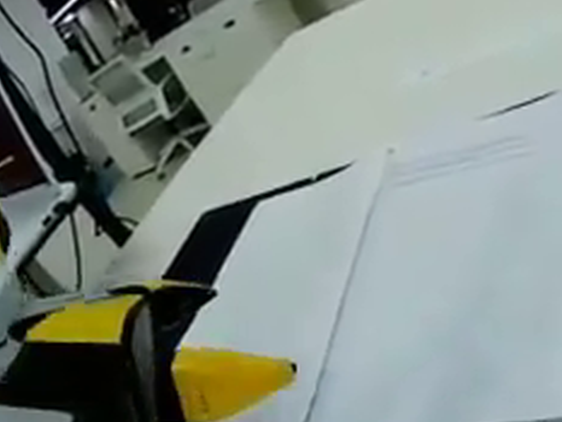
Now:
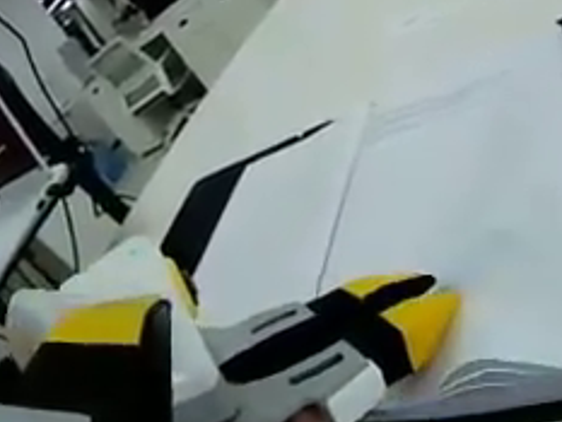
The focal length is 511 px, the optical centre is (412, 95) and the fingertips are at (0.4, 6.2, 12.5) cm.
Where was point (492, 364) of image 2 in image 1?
[497, 404]
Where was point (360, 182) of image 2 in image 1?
[377, 228]
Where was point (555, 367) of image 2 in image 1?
[560, 408]
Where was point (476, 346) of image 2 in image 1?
[483, 387]
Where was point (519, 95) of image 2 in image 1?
[534, 155]
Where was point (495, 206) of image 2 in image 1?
[508, 260]
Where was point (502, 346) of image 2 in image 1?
[509, 388]
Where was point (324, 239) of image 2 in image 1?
[341, 283]
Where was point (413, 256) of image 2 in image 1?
[427, 302]
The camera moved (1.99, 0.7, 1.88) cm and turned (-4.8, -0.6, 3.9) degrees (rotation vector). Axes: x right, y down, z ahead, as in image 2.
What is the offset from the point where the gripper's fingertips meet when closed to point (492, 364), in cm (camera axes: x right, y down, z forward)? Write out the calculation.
Match in image 1: (497, 404)
Lens distortion: too large to triangulate
Depth: about 20.1 cm
Right of the camera: about 3.5 cm
Down from the camera: about 11.8 cm
From the fingertips = (right, down, depth) - fingertips = (3.5, 11.8, 20.1) - (0.4, 6.2, 12.5) = (3.1, 5.6, 7.6) cm
Between the fingers? no
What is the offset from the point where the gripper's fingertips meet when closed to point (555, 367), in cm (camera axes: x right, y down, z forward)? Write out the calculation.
Match in image 1: (560, 408)
Lens distortion: too large to triangulate
Depth: about 18.5 cm
Right of the camera: about 6.0 cm
Down from the camera: about 11.3 cm
From the fingertips = (right, down, depth) - fingertips = (6.0, 11.3, 18.5) - (0.4, 6.2, 12.5) = (5.6, 5.1, 6.0) cm
Between the fingers? no
